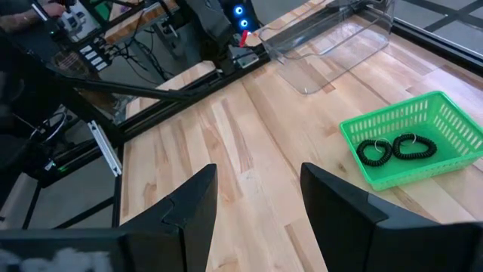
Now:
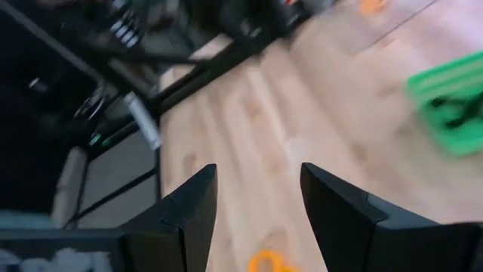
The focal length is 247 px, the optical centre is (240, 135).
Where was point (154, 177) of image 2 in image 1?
[112, 206]
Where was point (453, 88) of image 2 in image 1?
[377, 132]
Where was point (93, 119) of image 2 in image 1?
[50, 141]
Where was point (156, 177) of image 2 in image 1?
[114, 206]
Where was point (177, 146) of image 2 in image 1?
[138, 175]
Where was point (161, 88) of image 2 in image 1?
[126, 116]
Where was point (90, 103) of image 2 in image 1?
[49, 125]
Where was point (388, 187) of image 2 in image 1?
hidden
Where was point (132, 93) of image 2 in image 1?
[95, 121]
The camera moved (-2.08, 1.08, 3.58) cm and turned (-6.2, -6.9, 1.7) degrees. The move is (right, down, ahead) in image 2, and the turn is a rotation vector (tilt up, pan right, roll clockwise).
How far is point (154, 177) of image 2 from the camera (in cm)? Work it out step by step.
Match in image 1: (112, 206)
Lens distortion: small
Without the rotation = (112, 206) rotated by (6.2, 6.9, -1.7) degrees = (152, 178)
Disparity in x = 152 - 154 = -2 px, too small to triangulate
Depth by eye ≈ 58.1 cm
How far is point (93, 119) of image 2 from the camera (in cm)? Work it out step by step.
Match in image 1: (50, 141)
Lens distortion: small
Without the rotation = (50, 141) rotated by (6.2, 6.9, -1.7) degrees = (93, 120)
Disparity in y = 120 - 119 = 1 px, too small to triangulate
Depth by eye ≈ 270.9 cm
